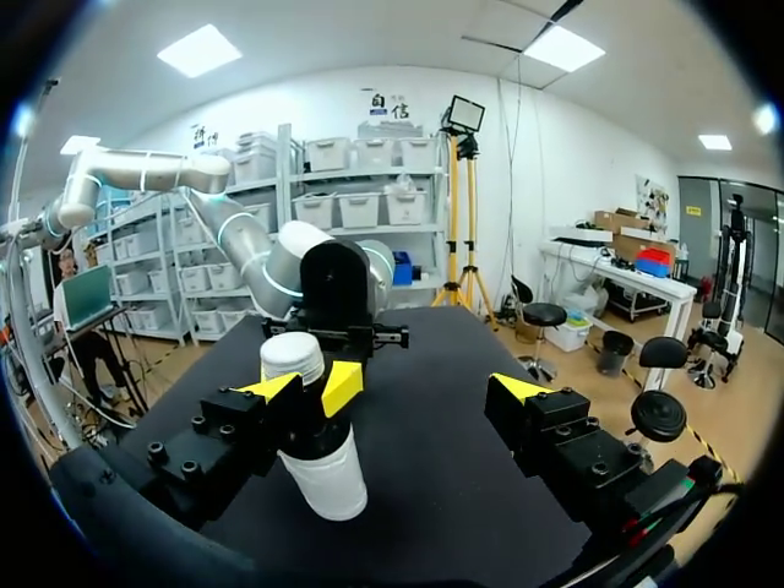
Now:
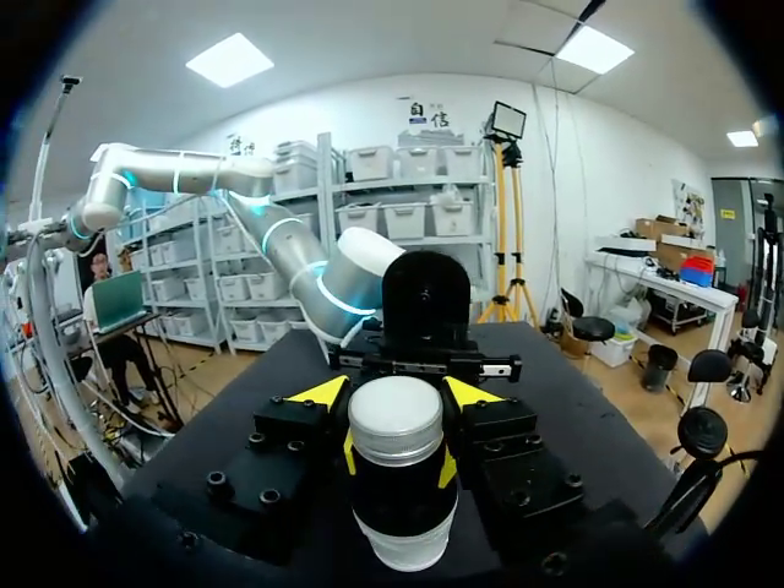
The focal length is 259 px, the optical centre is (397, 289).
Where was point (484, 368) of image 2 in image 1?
[378, 334]
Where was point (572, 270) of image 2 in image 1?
[527, 258]
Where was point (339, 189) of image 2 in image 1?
[297, 179]
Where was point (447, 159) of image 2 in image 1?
[403, 151]
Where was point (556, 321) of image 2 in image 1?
[511, 307]
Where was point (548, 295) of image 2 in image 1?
[502, 283]
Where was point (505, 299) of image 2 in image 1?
[456, 285]
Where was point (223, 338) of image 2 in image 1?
[186, 330]
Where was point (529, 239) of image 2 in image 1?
[484, 228]
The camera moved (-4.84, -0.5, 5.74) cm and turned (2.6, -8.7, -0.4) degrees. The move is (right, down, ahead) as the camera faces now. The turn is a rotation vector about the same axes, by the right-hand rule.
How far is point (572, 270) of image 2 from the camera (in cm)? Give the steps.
In image 1: (527, 258)
Lens distortion: too large to triangulate
Depth by eye ≈ 213.4 cm
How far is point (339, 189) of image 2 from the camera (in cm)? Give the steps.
In image 1: (297, 179)
Lens distortion: too large to triangulate
Depth by eye ≈ 168.3 cm
